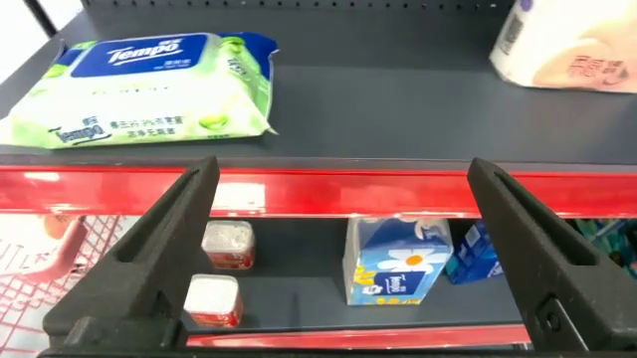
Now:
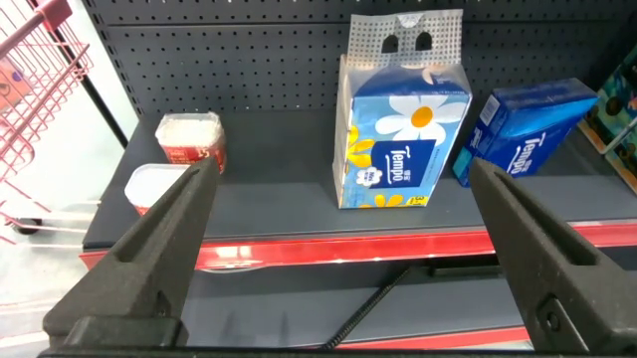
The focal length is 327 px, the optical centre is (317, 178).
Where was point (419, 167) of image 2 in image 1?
[412, 285]
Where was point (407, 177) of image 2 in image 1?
[403, 289]
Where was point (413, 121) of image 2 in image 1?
[407, 262]
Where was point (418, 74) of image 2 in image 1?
[412, 228]
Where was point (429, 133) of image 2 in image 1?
[420, 268]
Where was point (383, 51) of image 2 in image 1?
hidden
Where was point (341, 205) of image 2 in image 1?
[350, 303]
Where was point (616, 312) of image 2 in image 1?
on the gripper
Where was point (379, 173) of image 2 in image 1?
[380, 288]
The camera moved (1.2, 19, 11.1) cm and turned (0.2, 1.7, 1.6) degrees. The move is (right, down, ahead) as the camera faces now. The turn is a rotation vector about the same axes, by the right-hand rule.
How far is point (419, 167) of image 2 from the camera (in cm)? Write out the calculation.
Same point in image 1: (412, 285)
Lens distortion: small
Without the rotation = (412, 285) rotated by (-0.2, -1.7, -1.6) degrees = (405, 283)
Parallax in y = 283 - 167 = 116 px
Pixels from centre = 283 - 178 = 105 px
Depth = (focal length × move down - pixels from centre × move ahead) / parallax = (327 × 19 - 105 × 11.1) / 116 = (6213 - 1165.5) / 116 = 5047.5 / 116 = 43.5 cm
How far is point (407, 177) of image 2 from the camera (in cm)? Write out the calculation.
Same point in image 1: (403, 289)
Lens distortion: small
Without the rotation = (403, 289) rotated by (-0.2, -1.7, -1.6) degrees = (396, 287)
Parallax in y = 287 - 177 = 110 px
Pixels from centre = 287 - 178 = 109 px
Depth = (focal length × move down - pixels from centre × move ahead) / parallax = (327 × 19 - 109 × 11.1) / 110 = (6213 - 1209.9) / 110 = 5003.1 / 110 = 45.5 cm
